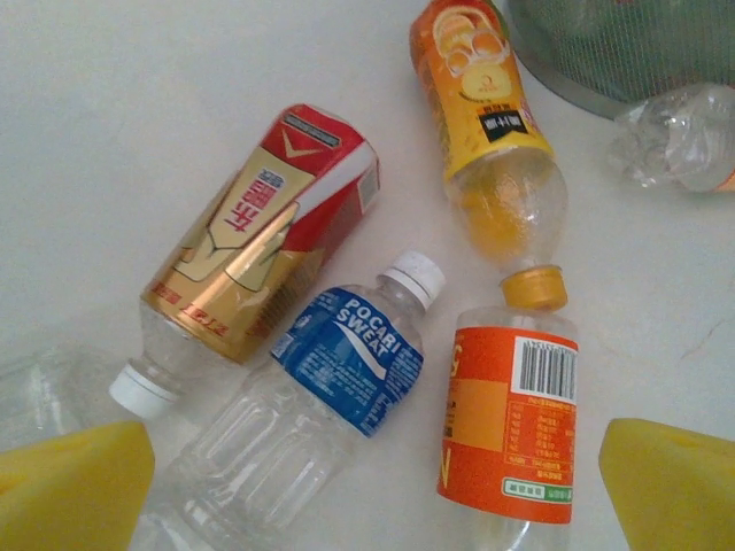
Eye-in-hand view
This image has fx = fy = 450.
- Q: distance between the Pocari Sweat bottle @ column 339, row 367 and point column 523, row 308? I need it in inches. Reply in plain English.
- I get 3.9 inches.
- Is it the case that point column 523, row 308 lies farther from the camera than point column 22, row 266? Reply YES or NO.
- NO.
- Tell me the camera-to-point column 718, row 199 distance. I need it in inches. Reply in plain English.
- Close to 11.1 inches.
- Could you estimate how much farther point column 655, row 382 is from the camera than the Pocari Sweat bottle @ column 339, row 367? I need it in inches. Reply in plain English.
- 1.8 inches farther.
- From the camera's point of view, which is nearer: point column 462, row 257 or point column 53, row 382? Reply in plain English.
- I'd say point column 53, row 382.
